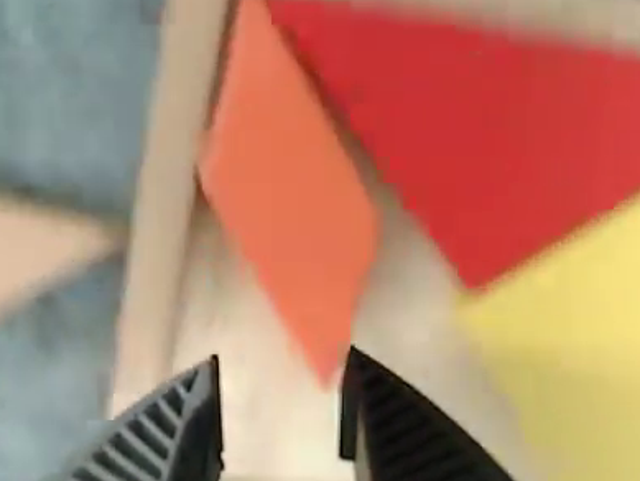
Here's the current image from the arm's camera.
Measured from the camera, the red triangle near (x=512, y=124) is 14.2 cm away.
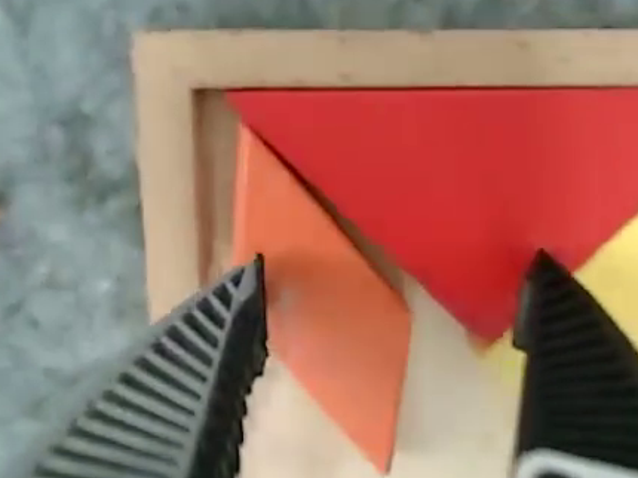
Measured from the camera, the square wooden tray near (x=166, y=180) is 12.0 cm away.
